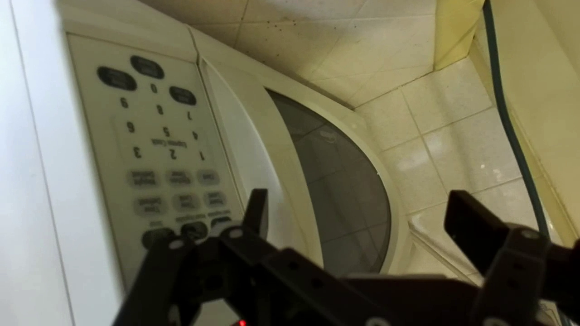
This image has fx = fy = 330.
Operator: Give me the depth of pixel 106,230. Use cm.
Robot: Approximately 11.5 centimeters.
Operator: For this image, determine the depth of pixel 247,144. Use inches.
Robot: Approximately 7.2 inches.
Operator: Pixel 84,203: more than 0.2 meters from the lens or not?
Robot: No.
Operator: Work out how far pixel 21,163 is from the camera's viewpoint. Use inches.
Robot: Approximately 5.3 inches.
